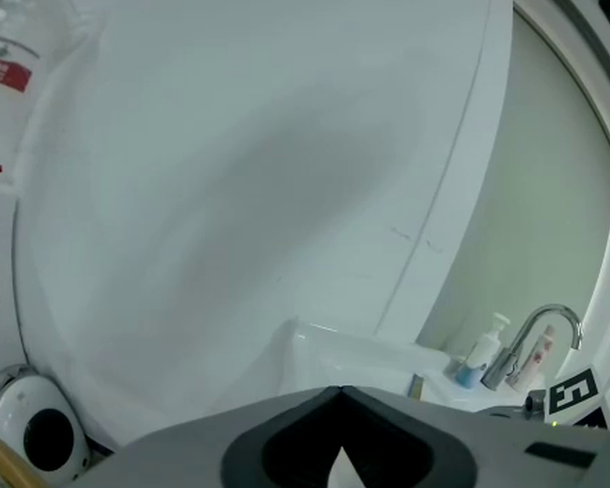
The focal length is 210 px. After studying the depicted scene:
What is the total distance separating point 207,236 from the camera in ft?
1.08

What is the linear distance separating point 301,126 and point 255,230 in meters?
0.18

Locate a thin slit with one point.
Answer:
(345, 487)

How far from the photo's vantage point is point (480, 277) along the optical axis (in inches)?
18.98

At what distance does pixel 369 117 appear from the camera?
32.6 centimetres

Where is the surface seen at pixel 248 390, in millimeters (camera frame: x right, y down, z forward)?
(-119, 276, 342)

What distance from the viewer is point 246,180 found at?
32.7 cm

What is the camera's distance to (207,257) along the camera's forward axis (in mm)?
330

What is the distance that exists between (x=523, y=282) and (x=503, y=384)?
0.38 m

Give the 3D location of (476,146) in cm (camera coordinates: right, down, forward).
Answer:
(32.6, -21.3, 32.9)

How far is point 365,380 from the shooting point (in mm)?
283

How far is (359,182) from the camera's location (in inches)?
13.02

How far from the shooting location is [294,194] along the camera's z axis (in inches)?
12.96

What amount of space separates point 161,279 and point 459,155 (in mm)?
576

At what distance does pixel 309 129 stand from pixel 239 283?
268 millimetres
